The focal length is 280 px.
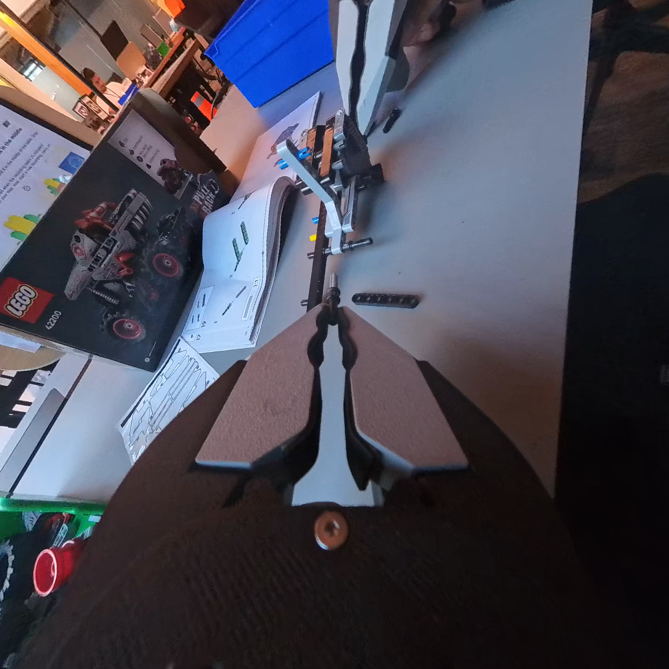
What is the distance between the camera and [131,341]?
0.979ft

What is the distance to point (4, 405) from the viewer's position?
1.298 meters

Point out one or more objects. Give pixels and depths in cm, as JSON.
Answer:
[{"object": "blue bin", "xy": [275, 54], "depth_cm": 43.6}, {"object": "long black beam", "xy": [316, 253], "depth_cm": 21.7}, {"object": "partly built model", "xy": [336, 170], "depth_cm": 18.7}, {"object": "loose black beam", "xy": [385, 300], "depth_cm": 18.1}]

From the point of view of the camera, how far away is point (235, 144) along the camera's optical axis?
520mm

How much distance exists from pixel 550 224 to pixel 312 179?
0.141 metres

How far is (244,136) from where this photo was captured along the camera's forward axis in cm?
51.4

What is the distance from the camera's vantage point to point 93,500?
27.3cm

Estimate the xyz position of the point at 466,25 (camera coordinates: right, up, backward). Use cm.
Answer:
(12.8, 29.9, -27.2)

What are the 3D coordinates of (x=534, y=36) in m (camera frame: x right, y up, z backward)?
(0.154, 0.229, -0.216)

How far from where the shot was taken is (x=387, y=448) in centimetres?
6.8

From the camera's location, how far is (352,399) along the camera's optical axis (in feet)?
0.268

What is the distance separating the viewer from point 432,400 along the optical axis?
0.080m

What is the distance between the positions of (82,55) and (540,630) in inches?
268.41

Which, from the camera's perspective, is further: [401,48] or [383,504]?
[401,48]

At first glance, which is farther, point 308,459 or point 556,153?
point 556,153

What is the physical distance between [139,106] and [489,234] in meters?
0.426

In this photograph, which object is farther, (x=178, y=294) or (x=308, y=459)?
(x=178, y=294)

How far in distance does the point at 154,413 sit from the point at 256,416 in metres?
0.265
